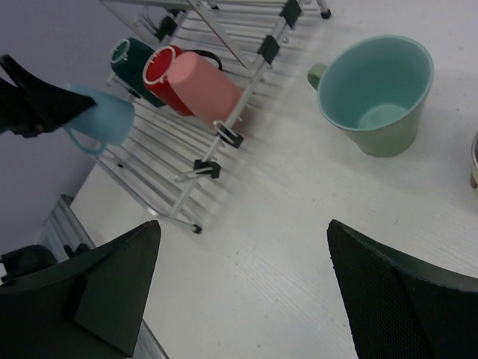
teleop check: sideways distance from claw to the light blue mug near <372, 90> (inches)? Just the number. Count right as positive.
6.0
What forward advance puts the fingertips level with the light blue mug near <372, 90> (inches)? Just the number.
9.0
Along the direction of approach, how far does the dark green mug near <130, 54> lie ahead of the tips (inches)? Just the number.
15.3
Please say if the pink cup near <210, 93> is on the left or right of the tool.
left
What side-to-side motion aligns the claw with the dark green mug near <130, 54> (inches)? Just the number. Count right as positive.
-7.4
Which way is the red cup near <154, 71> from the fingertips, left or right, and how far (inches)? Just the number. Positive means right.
-5.5
